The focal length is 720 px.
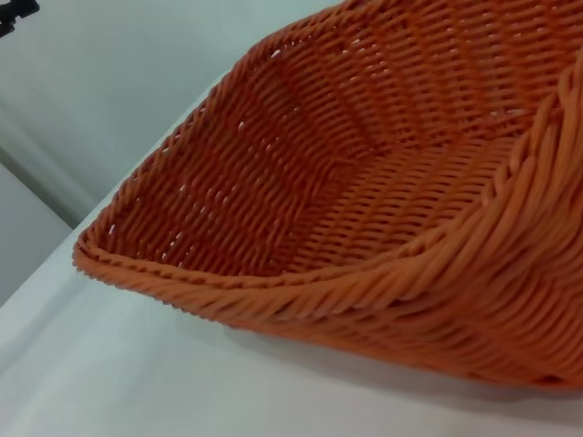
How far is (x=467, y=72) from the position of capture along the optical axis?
13.90 inches

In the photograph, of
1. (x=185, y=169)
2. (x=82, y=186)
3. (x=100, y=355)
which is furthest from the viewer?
(x=82, y=186)

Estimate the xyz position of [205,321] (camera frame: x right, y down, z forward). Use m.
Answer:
(-0.051, 0.061, 0.433)

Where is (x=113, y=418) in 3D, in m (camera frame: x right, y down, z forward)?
(-0.103, 0.115, 0.421)

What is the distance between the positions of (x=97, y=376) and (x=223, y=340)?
0.125 m

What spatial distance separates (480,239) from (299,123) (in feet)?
0.946

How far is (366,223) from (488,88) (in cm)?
8.8

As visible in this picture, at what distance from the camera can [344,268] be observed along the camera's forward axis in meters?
0.201

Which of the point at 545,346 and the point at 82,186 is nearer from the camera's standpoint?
the point at 545,346

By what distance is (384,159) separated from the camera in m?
0.410

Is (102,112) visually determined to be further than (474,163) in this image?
Yes

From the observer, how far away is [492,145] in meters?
0.350

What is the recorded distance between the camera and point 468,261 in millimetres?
162

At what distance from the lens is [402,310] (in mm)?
184

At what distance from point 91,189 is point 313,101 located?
1.280m

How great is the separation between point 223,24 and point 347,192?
539mm

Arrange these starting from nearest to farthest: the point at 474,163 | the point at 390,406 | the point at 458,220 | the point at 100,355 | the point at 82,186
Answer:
the point at 458,220 → the point at 390,406 → the point at 474,163 → the point at 100,355 → the point at 82,186

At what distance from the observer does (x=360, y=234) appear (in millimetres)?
367

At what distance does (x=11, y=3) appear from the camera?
553 mm

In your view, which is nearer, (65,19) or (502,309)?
(502,309)

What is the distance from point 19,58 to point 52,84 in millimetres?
75

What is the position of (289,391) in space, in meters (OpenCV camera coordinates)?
(-0.001, 0.077, 0.326)

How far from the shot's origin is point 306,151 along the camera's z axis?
440 millimetres
